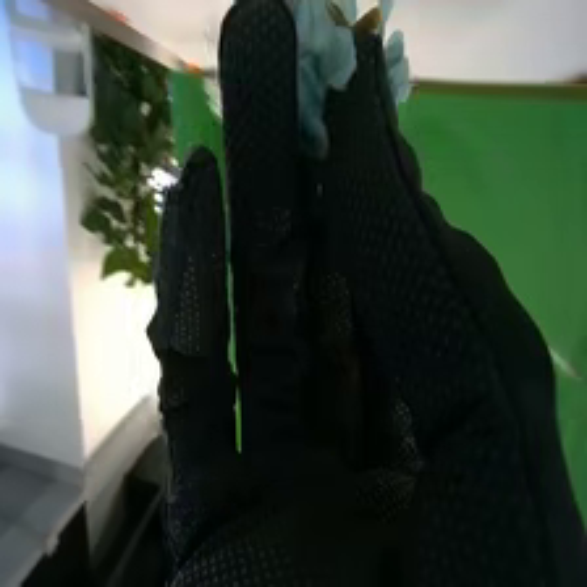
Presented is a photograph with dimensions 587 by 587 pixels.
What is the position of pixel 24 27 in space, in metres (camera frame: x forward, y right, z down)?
(2.006, -1.847, -1.011)

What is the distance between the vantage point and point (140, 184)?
261.5 cm

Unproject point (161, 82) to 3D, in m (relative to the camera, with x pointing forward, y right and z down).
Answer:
(2.511, -1.153, -1.003)

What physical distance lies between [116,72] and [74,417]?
1718mm

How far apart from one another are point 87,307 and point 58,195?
57.1cm

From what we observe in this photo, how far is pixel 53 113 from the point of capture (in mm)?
2140

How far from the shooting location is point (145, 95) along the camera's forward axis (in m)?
2.49

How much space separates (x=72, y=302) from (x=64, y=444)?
77.0 cm

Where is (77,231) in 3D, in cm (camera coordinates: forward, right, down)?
(244.0, -182.1, -27.8)

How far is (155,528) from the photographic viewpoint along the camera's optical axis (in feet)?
9.68

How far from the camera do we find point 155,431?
135.76 inches

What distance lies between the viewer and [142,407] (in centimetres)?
324.6

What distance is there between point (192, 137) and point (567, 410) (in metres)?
1.48

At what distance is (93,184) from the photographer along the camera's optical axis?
100.12 inches

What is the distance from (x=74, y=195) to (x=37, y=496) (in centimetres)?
152.7

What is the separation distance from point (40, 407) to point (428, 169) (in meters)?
3.23

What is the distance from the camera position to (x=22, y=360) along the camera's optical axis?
252.7 centimetres

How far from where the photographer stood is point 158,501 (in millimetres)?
3078
